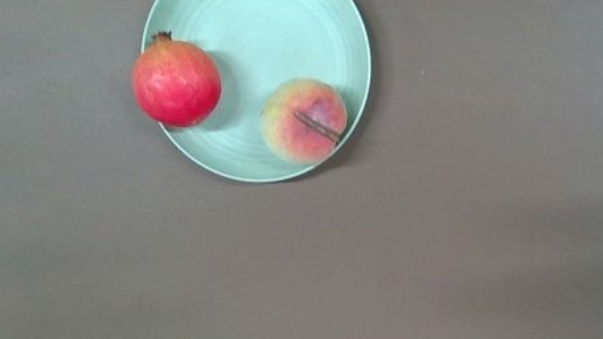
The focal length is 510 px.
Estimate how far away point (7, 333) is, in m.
0.59
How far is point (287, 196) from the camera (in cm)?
54.4
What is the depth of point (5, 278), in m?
0.57
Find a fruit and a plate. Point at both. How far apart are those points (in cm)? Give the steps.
Fruit: pixel (304, 115), depth ≈ 47.4 cm
Plate: pixel (261, 5), depth ≈ 51.0 cm
Gap across the image ≈ 12.6 cm
Depth gap = 51.0 − 47.4 = 3.6 cm
Distance = √(gap across the image² + depth gap²) = √(12.6² + 3.6²) = 13.1 cm
